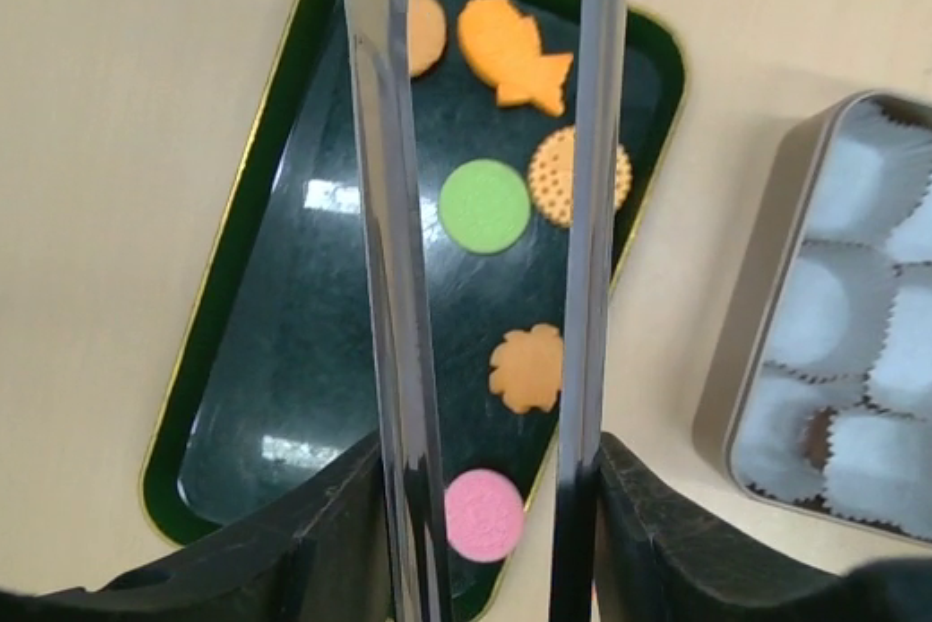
### If a printer prints this photo starting from its bottom edge, which of the orange flower seen at (527, 368) or the green round seen at (483, 207) gets printed first?
the orange flower

### Using screen coordinates where y increases downward, is the dy needed to move a cursor from the orange fish seen at (513, 52) to the green round seen at (483, 207) negative or positive?
positive

